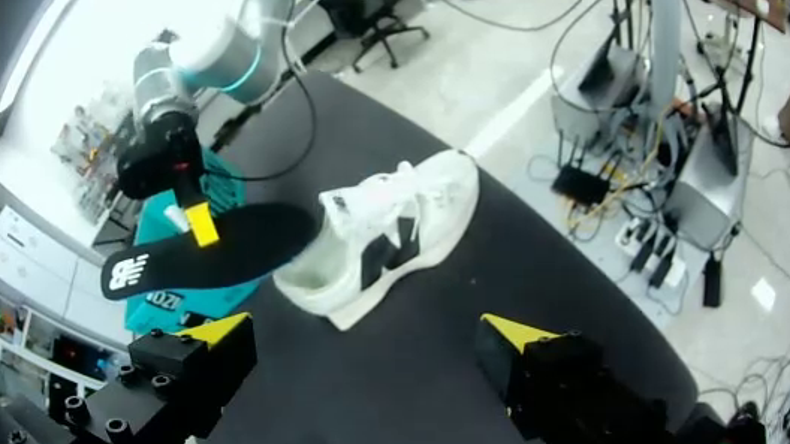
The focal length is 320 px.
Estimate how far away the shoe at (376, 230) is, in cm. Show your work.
Real size ≈ 28.3 cm
Edges: (286, 297), (472, 161)
Size in pixels = √((472 − 286)² + (297 − 161)²) = 230 px
Distance = focal length × real size / size in pixels = 320 × 28.3 / 230 = 39.4 cm
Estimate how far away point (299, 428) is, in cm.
34.7
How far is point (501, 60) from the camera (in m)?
1.661
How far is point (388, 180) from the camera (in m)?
0.375
